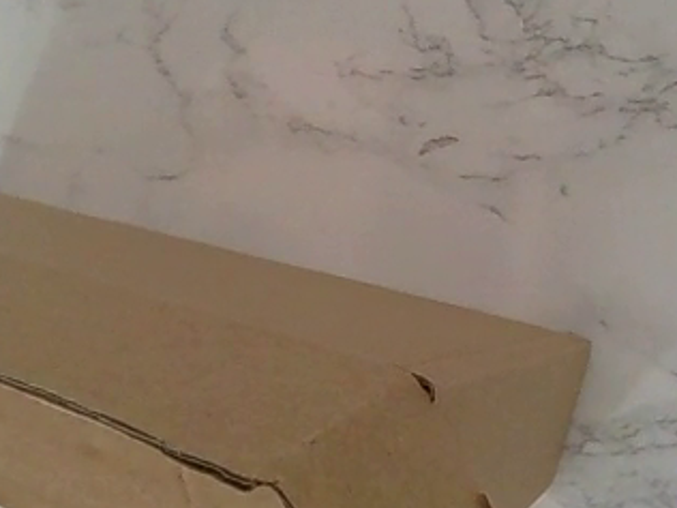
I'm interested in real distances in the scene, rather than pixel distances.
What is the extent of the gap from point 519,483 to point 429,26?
6.63 inches

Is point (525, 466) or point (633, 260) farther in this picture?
point (633, 260)

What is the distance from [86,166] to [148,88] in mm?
45

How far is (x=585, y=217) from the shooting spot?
28.4cm

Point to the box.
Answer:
[427, 464]

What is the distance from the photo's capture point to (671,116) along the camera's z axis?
0.277 metres

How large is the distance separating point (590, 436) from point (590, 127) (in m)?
0.103

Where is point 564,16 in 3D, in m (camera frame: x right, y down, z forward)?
(0.078, -0.082, 0.295)

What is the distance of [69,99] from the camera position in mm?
382

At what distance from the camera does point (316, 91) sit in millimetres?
331

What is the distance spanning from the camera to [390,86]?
0.318 meters

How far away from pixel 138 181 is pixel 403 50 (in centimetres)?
12.7

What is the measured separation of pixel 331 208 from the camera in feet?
1.058

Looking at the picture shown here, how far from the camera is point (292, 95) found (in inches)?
13.18

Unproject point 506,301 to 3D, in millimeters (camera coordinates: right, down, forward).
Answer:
(58, 16, 291)

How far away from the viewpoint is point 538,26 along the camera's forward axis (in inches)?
11.73
